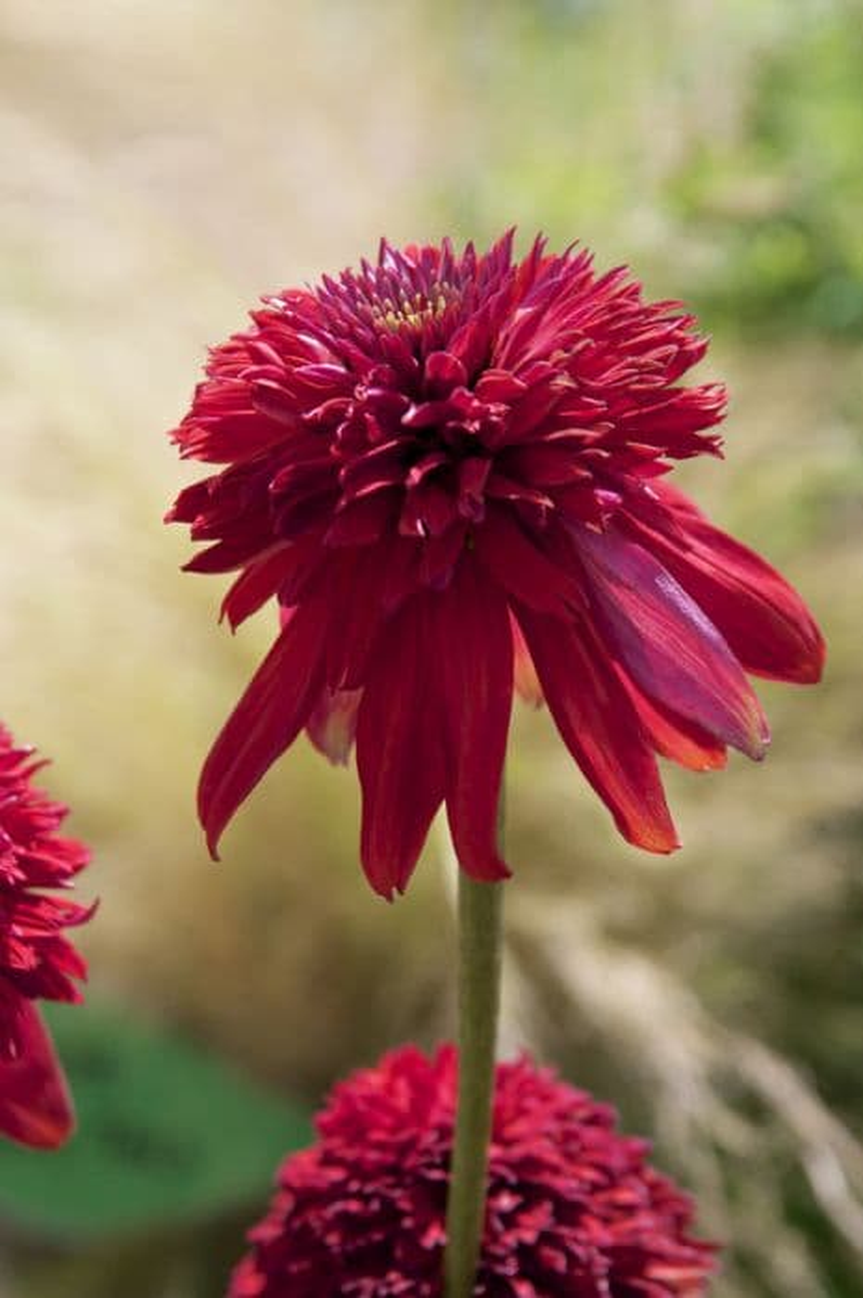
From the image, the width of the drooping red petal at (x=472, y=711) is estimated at 0.008 meters.
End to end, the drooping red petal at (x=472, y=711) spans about 0.040 meters.
